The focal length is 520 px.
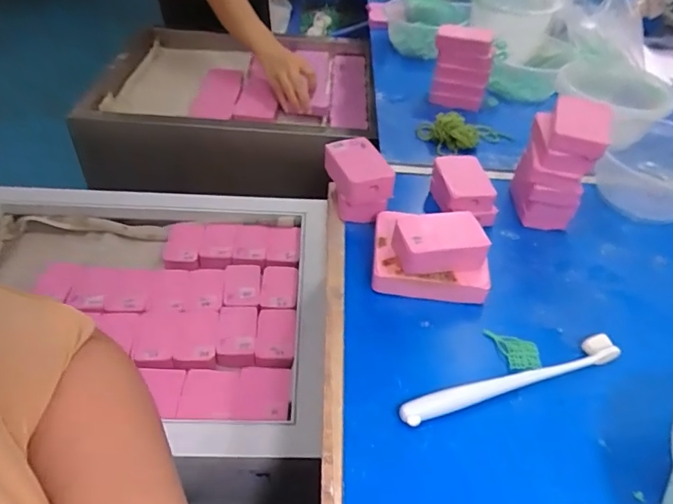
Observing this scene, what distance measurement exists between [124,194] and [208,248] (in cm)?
15.4

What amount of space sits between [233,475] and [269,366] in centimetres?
12.3

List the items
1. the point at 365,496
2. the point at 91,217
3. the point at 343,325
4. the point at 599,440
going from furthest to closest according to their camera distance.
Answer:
the point at 91,217, the point at 343,325, the point at 599,440, the point at 365,496

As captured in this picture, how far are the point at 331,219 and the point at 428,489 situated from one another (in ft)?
0.900

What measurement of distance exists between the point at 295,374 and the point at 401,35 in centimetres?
56.0

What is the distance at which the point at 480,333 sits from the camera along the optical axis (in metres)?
0.418

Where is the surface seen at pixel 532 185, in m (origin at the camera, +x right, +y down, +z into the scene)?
(0.181, -0.061, 0.478)

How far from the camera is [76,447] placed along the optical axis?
0.288m

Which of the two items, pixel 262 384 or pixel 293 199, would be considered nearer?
pixel 262 384

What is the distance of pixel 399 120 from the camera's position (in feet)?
2.309

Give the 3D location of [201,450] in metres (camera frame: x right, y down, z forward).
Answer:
(-0.128, 0.188, 0.491)

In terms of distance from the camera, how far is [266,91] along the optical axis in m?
0.941

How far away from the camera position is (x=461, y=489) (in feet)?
1.055

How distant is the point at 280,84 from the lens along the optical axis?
2.916 feet

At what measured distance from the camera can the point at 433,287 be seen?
1.407 feet

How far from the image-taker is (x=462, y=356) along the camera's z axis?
40.0 centimetres

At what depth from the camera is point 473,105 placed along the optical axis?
707mm

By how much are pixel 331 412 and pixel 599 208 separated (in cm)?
38.5

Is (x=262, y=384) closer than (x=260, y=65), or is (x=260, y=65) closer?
(x=262, y=384)

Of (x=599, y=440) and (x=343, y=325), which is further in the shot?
(x=343, y=325)

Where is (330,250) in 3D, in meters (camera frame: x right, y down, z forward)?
(-0.005, -0.002, 0.481)

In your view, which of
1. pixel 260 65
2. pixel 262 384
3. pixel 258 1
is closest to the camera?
pixel 262 384
